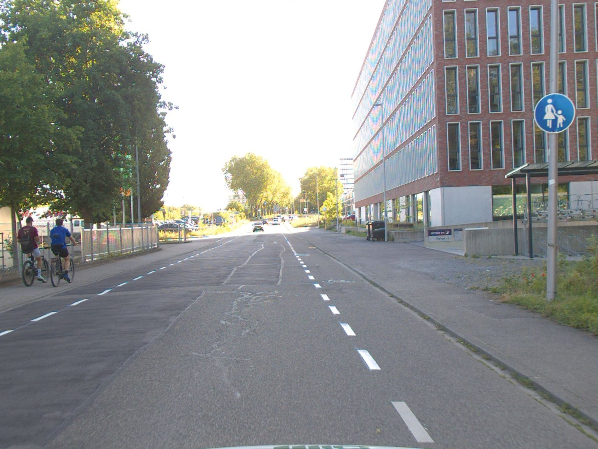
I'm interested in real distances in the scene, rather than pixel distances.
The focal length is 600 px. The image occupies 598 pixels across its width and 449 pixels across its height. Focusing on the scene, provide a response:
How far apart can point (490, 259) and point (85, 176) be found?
618 inches

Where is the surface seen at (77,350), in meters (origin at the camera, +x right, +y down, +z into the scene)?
(-2.72, 1.48, 7.37)

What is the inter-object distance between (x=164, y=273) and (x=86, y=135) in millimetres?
8064

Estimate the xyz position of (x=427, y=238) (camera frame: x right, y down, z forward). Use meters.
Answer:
(6.74, 0.69, 31.87)

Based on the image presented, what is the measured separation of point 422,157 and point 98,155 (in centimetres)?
2504

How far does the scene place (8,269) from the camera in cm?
1913

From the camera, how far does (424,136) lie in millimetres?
42456

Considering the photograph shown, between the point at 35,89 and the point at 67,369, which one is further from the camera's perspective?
the point at 35,89

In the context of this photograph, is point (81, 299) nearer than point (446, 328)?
No

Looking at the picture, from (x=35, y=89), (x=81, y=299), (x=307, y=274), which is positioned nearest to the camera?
(x=81, y=299)

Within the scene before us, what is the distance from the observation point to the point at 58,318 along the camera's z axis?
10.4 meters

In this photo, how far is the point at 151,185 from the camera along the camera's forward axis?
5243 centimetres

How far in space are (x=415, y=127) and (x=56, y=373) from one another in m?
41.8

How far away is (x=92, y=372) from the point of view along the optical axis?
6164mm

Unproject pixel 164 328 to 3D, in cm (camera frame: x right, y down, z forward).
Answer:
(-192, 142, 862)

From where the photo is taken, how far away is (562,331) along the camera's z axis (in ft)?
26.6

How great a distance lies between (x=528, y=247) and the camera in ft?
74.5

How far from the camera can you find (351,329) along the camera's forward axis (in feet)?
28.2

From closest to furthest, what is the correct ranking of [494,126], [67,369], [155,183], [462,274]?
[67,369] → [462,274] → [494,126] → [155,183]

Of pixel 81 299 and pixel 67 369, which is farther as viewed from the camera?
pixel 81 299

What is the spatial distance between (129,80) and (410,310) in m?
20.2

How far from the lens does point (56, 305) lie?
12.5 m

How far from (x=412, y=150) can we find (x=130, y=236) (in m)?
23.6
